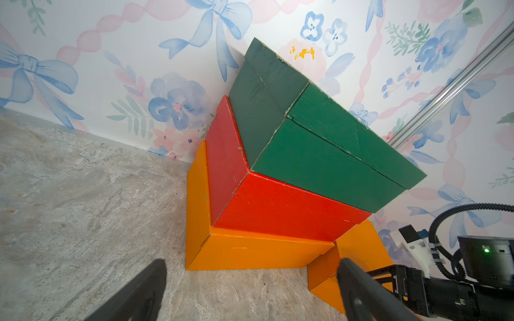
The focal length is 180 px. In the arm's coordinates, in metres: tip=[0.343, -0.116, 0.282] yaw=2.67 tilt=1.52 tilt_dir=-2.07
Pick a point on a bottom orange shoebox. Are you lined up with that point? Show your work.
Bottom orange shoebox: pixel (218, 249)
Spot straight below the gripper: below the picture
Gap right in the picture ~ 0.043 m
Gap up in the picture ~ 0.142 m
Picture right, in the arm's axes = (cos(yaw), sin(yaw)) = (cos(2.67), sin(2.67)) = (-0.891, 0.454)
Picture up, in the arm's axes = (-sin(yaw), cos(yaw)) = (-0.454, -0.891)
Move = gap right * picture right + gap up * picture up = 0.043 * (-0.891, 0.454) + 0.142 * (-0.454, -0.891) = (-0.103, -0.107) m
Target = tip + move = (0.343, -0.116) + (-0.103, -0.107) = (0.240, -0.223) m
Length of the move = sqrt((-0.103)**2 + (-0.107)**2) = 0.149 m
Lined up (within 0.02 m)? 0.149 >= 0.02, so no
